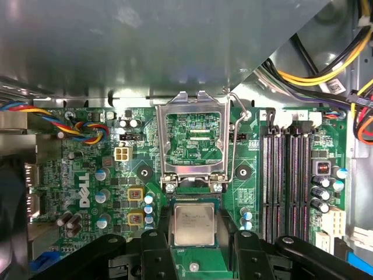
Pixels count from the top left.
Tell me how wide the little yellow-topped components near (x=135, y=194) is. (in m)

0.013 m

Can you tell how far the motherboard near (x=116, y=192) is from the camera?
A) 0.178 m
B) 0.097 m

A

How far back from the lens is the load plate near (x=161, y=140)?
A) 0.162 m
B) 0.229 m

A

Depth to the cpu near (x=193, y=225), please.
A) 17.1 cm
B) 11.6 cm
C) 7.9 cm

A

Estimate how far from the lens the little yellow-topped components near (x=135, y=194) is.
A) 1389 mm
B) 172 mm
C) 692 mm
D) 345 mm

B

